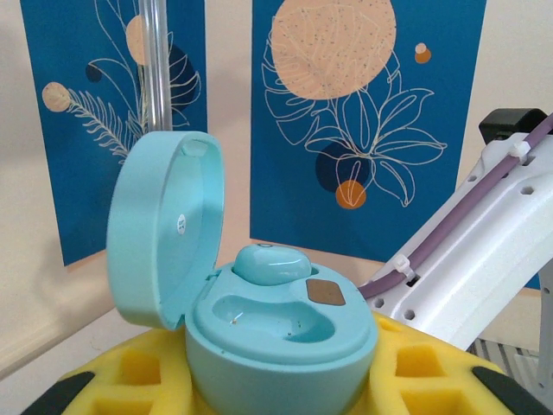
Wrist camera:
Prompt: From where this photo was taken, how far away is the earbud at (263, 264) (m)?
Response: Maybe 0.086m.

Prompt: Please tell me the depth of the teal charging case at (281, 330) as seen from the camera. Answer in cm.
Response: Around 7.0cm.

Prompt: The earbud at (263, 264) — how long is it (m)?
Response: 0.020m.

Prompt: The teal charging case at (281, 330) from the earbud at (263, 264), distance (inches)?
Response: 0.8in or so.

